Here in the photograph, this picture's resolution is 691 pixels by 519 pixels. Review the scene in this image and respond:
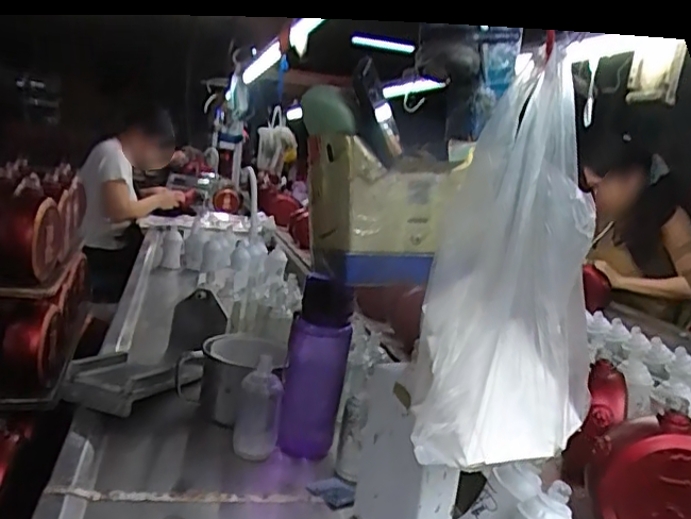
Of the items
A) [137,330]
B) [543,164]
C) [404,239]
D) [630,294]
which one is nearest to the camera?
[543,164]

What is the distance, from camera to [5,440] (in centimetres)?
87.3

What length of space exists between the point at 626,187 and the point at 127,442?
7.050ft

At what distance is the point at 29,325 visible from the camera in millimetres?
958

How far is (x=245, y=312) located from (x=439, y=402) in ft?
2.53

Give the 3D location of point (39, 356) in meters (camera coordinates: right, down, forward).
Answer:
(-0.477, 0.152, 0.985)

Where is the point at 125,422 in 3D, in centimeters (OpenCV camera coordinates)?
(-27.8, 20.6, 79.8)

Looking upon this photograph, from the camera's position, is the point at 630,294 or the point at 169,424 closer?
the point at 169,424

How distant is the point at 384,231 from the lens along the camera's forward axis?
589 millimetres

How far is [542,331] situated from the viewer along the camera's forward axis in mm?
509

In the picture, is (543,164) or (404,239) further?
(404,239)

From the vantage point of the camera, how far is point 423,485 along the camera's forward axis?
1.920 ft

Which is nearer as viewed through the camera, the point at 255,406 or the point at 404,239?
the point at 404,239

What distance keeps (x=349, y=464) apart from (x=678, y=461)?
0.35 meters

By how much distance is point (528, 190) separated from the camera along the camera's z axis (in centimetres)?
48.5

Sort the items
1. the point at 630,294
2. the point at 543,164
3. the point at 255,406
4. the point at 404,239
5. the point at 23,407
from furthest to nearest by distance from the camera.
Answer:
the point at 630,294 > the point at 23,407 > the point at 255,406 > the point at 404,239 > the point at 543,164

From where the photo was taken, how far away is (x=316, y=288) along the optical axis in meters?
0.77

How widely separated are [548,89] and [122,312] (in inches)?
38.32

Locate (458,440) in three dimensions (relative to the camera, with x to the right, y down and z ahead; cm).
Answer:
(8.5, 13.7, 47.7)

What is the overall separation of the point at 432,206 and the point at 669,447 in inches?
12.79

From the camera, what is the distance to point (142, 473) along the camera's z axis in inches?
29.51

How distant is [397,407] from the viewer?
0.62 m

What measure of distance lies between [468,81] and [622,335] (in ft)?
2.92
